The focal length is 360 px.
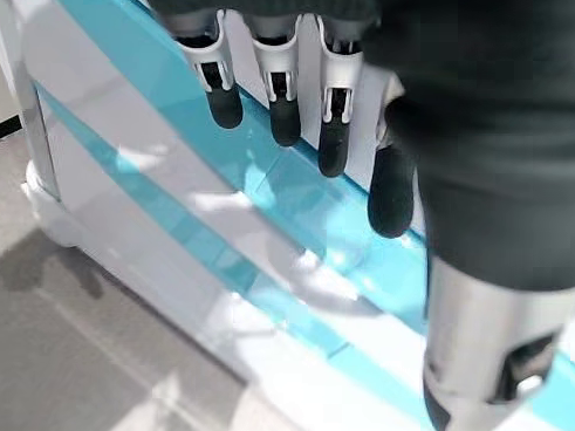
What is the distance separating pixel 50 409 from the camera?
47.4cm

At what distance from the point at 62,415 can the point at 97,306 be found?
14.3cm

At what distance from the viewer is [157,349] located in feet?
1.81

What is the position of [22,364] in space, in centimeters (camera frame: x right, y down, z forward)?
(-34.4, 19.5, 48.4)

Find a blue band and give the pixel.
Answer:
(286, 186)

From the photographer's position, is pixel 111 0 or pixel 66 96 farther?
pixel 66 96

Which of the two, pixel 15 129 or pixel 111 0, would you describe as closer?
pixel 111 0

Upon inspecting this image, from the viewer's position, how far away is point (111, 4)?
16.3 cm

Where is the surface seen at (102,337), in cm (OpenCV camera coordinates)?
(-26.8, 17.8, 53.4)

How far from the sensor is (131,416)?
50.1 centimetres

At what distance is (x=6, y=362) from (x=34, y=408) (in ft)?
0.23

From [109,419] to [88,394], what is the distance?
0.147 ft

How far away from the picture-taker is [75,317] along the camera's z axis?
532mm

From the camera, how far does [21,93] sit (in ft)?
0.87

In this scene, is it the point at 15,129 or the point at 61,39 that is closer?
the point at 61,39

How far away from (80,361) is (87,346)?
21 millimetres

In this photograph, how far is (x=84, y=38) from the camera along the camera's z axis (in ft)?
0.62

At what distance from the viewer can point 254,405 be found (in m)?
0.57
